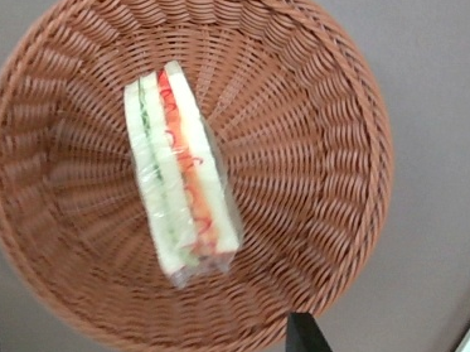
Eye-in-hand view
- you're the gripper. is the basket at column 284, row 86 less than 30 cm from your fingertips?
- yes
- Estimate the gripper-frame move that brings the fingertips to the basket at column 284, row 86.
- 9.1 cm to the right, 7.5 cm up and 22.4 cm forward
